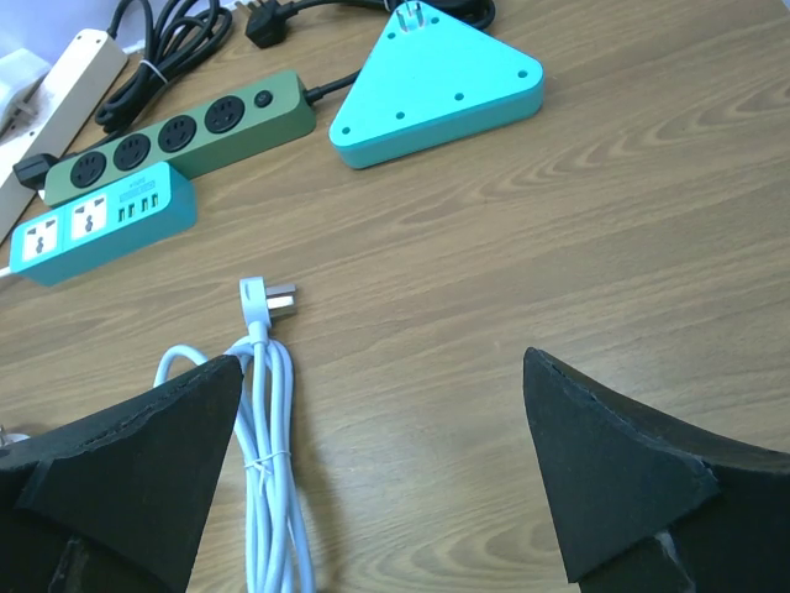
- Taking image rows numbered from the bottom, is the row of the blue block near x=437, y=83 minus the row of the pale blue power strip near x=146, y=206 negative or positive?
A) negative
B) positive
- B
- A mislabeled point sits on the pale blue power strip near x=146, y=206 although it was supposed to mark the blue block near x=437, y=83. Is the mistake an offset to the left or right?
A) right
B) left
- B
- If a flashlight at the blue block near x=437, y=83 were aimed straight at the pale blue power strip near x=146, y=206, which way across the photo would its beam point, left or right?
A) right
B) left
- B
